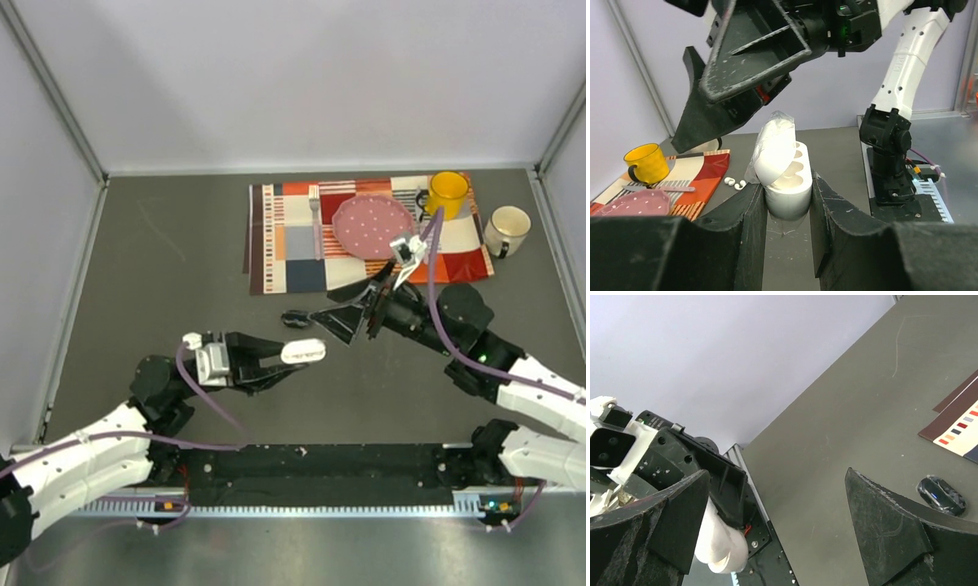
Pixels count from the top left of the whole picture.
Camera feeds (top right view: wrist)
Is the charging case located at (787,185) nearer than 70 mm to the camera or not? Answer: no
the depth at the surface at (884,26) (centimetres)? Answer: 31.5 cm
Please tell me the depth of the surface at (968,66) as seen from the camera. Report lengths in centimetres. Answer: 64.7 cm
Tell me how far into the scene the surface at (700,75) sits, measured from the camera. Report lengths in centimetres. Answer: 23.9 cm
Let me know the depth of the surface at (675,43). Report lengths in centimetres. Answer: 77.3 cm
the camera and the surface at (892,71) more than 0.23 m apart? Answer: yes
